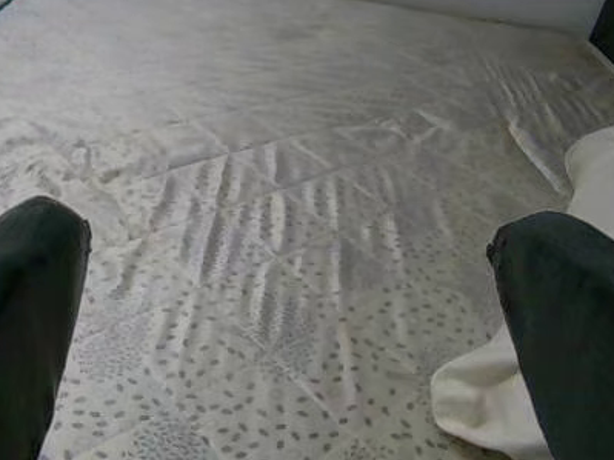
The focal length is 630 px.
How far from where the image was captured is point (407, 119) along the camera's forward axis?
1031 millimetres

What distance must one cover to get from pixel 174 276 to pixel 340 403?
0.672ft

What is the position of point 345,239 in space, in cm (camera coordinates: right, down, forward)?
(4.3, 1.0, 73.8)

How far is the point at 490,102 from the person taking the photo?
114.8 cm

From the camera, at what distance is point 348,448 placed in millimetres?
517

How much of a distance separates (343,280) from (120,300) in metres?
0.233

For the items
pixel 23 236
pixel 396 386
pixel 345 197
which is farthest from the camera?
pixel 345 197

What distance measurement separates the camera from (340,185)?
829 millimetres

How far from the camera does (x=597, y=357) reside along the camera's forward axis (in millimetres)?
80

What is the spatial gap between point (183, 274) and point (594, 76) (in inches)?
42.23

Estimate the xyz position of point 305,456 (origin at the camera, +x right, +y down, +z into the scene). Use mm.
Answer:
(-2, 176, 503)

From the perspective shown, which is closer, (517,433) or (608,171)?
(517,433)

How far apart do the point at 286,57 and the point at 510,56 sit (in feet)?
1.670

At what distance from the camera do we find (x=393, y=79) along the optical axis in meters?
1.147

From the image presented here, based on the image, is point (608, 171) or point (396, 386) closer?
point (396, 386)

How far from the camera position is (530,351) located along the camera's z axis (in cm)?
9.9

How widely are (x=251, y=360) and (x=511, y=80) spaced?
2.970 feet

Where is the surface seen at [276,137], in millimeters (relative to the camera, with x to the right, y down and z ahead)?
(-44, -131, 890)

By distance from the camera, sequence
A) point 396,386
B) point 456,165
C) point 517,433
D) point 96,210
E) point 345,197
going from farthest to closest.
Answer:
point 456,165 → point 345,197 → point 96,210 → point 396,386 → point 517,433

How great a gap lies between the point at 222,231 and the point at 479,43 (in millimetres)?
914

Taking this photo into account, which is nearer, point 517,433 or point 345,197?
point 517,433

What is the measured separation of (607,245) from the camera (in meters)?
0.088

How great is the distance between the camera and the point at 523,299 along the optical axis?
0.330 ft
